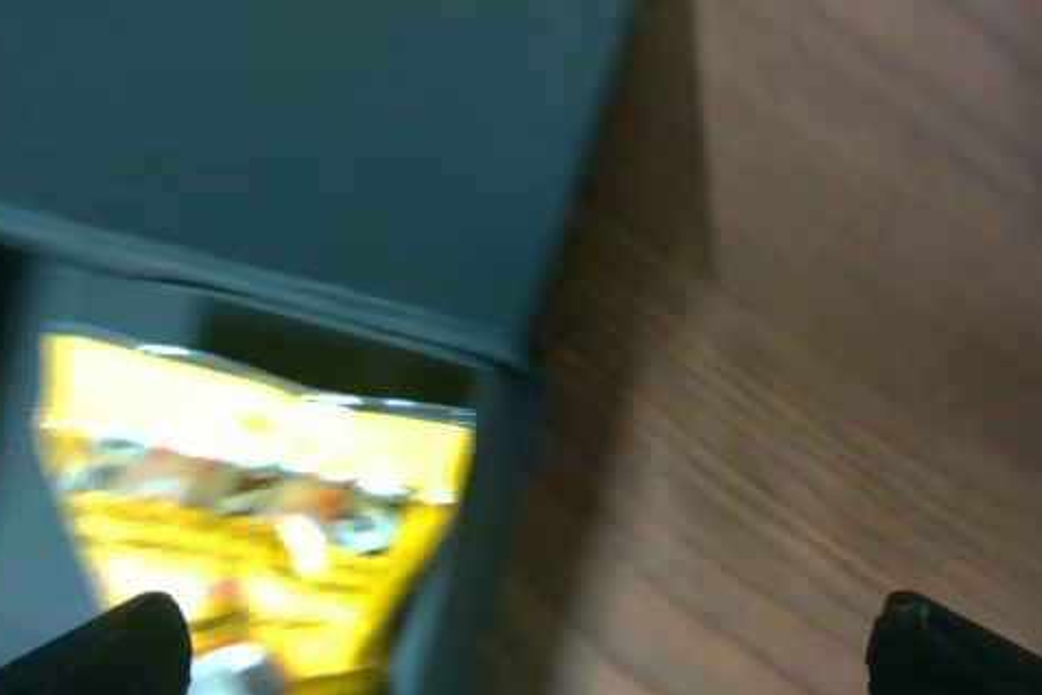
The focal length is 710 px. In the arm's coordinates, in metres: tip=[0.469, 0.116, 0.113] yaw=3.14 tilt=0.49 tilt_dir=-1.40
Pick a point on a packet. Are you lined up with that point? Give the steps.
Packet: pixel (258, 492)
Where the gripper would land: (561, 527)
Error right in the image ≈ -0.075 m
Error up in the image ≈ 0.014 m
Image right, in the arm's axes = (cos(yaw), sin(yaw)) = (cos(3.14), sin(3.14)) = (-1.000, 0.002)
Image up, in the arm's axes = (-sin(yaw), cos(yaw)) = (-0.002, -1.000)
Move = error right × image right + error up × image up = -0.075 × (-1.000, 0.002) + 0.014 × (-0.002, -1.000) = (0.075, -0.014) m
Target = tip + move = (0.469, 0.116) + (0.075, -0.014) = (0.544, 0.102) m
Length of the move = √(0.075² + (-0.014)²) = 0.076 m
Lined up (within 0.02 m)? 0.076 ≥ 0.02, so no
